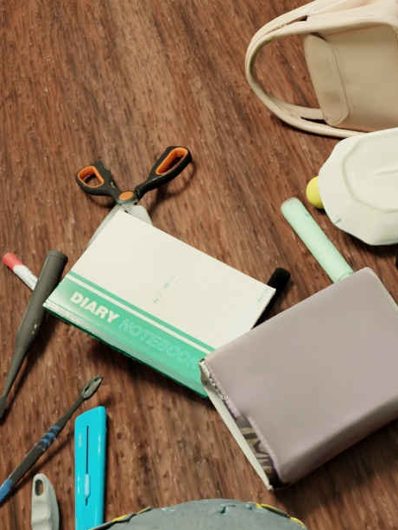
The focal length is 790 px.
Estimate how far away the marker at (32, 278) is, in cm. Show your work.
Opposite edges: (2, 261), (67, 259)
Real size parallel to the image plane ~ 7.9 cm
Apparent size = sqrt((67 - 2)**2 + (261 - 259)**2) = 65 px
Distance = focal length * real size / apparent size = 790 * 7.9 / 65 = 96.0 cm
